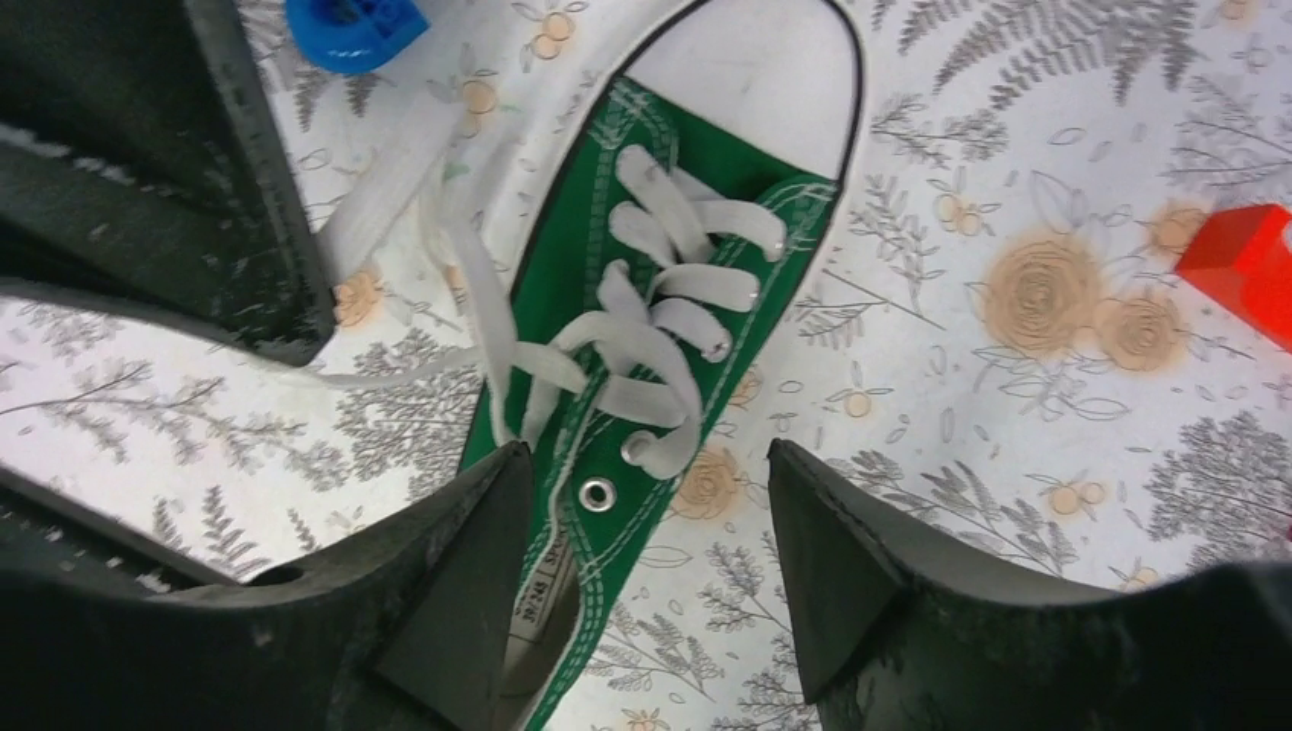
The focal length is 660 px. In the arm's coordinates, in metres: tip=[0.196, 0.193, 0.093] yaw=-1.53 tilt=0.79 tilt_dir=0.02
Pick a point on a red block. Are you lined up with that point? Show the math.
Red block: at (1236, 262)
Where the gripper would land, going straight down: (647, 436)
Offset right in the picture ≈ 0.196 m
Offset up in the picture ≈ 0.048 m
Picture right, in the arm's axes = (cos(yaw), sin(yaw)) = (cos(-1.53), sin(-1.53)) = (0.041, -0.999)
Picture up, in the arm's axes = (-sin(yaw), cos(yaw)) = (0.999, 0.041)
Move = offset right * picture right + offset up * picture up = 0.196 * (0.041, -0.999) + 0.048 * (0.999, 0.041) = (0.056, -0.194) m
Target = tip + move = (0.196, 0.193) + (0.056, -0.194) = (0.252, -0.001) m
Length of the move = sqrt(0.056^2 + (-0.194)^2) = 0.202 m
Lined up (within 0.02 m)? 0.202 >= 0.02, so no
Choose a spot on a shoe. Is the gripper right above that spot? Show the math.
Shoe: at (687, 209)
Where the gripper would land, going straight down: (647, 436)
Offset right in the picture ≈ 0.010 m
Offset up in the picture ≈ 0.060 m
Picture right, in the arm's axes = (cos(yaw), sin(yaw)) = (cos(-1.53), sin(-1.53)) = (0.041, -0.999)
Picture up, in the arm's axes = (-sin(yaw), cos(yaw)) = (0.999, 0.041)
Move = offset right * picture right + offset up * picture up = 0.010 * (0.041, -0.999) + 0.060 * (0.999, 0.041) = (0.060, -0.008) m
Target = tip + move = (0.196, 0.193) + (0.060, -0.008) = (0.256, 0.185) m
Length of the move = sqrt(0.060^2 + (-0.008)^2) = 0.061 m
Lined up (within 0.02 m)? 0.061 >= 0.02, so no
